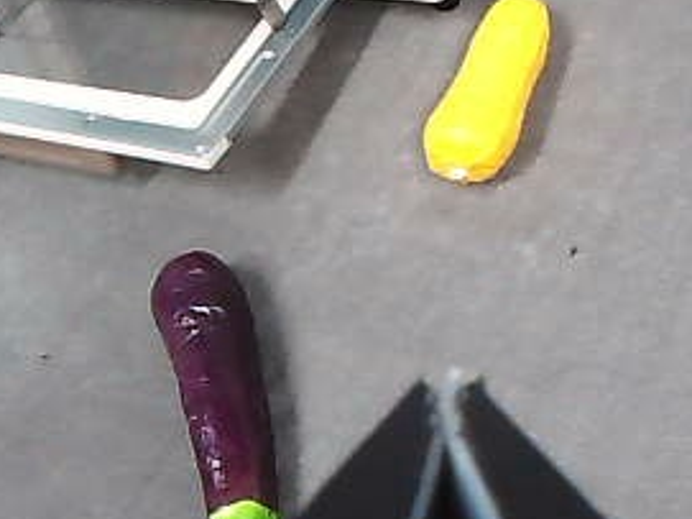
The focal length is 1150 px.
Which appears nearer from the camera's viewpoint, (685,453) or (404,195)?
(685,453)

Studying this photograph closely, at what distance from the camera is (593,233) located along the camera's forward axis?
563 millimetres

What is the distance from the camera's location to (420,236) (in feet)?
1.947

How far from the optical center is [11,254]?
2.195 ft

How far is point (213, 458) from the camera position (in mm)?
520

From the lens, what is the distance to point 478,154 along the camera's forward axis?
1.890 ft

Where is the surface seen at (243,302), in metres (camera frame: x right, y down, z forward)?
(-0.050, 0.021, 0.579)

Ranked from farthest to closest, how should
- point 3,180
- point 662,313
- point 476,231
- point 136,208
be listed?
point 3,180 → point 136,208 → point 476,231 → point 662,313

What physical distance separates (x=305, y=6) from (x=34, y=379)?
25.0cm

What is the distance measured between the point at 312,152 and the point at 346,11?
11.5cm

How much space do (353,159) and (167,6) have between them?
0.620 feet

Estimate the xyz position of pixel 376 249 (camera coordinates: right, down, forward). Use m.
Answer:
(0.016, -0.005, 0.597)

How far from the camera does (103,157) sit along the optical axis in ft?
2.255

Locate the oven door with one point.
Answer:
[80,75]

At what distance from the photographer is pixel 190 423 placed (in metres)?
0.536

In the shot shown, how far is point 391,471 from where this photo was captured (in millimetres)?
105

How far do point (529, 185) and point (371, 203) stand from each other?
8.6cm

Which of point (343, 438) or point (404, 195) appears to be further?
point (404, 195)
